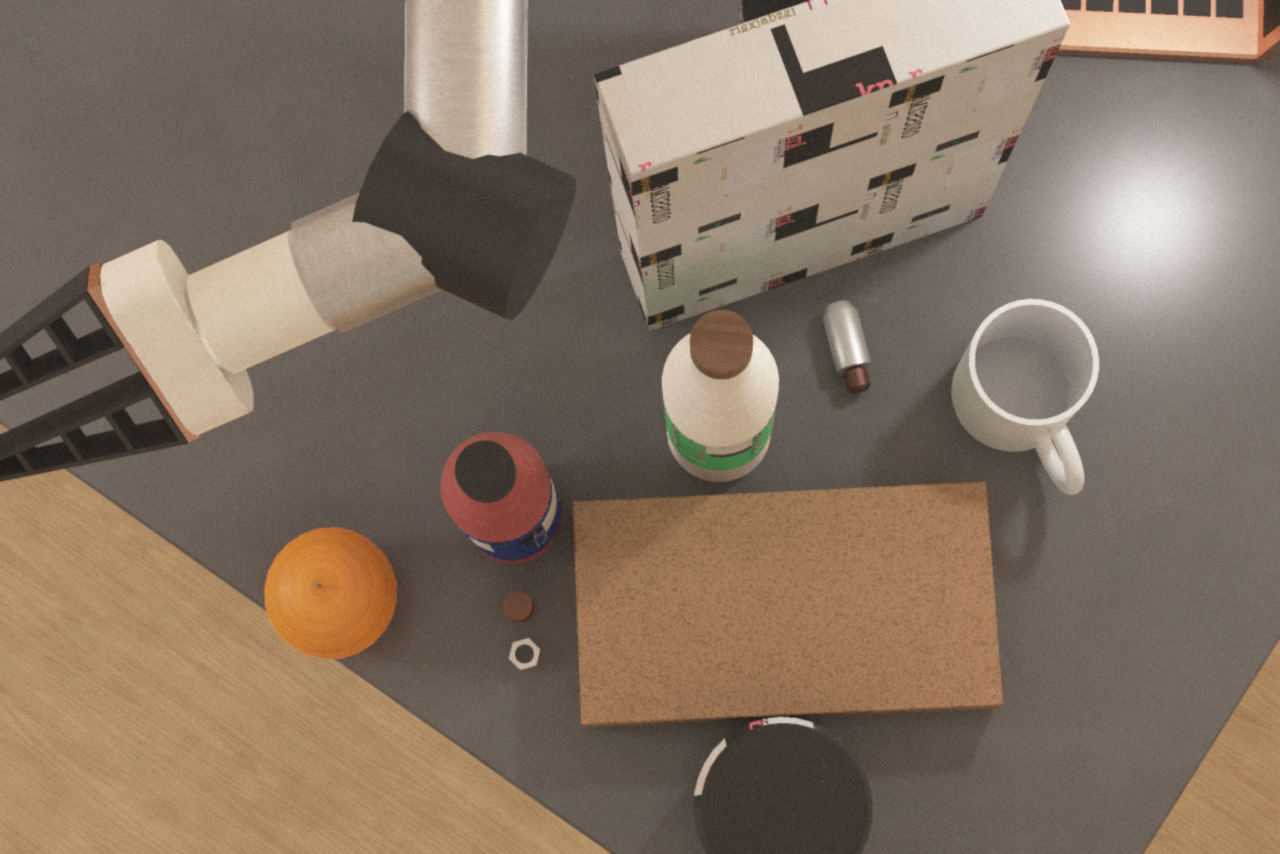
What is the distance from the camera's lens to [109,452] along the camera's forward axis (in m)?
0.92

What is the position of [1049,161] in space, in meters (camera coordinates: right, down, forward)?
(0.242, -0.157, 1.216)

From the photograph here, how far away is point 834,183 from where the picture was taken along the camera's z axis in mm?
1035

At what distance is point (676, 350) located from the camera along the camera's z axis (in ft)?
3.45

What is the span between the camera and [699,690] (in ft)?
3.71

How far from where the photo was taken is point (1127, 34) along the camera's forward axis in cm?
121.7

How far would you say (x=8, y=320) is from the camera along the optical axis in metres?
1.22

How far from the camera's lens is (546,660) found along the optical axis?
3.844 feet

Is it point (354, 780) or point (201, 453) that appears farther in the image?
point (354, 780)

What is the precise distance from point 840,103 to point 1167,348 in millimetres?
367

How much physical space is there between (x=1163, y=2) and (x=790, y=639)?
1.444 feet

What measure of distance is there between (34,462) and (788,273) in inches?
17.86

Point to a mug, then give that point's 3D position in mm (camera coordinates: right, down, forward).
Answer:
(1028,382), at (224, -26, 1188)

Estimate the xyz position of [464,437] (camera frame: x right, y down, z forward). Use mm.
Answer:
(-102, 6, 1197)

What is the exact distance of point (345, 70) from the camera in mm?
1241

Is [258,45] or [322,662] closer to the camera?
[258,45]

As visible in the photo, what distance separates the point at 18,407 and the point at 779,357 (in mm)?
447

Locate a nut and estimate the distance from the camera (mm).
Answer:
(517, 647), 1165 mm

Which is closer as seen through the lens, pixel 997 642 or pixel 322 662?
pixel 997 642
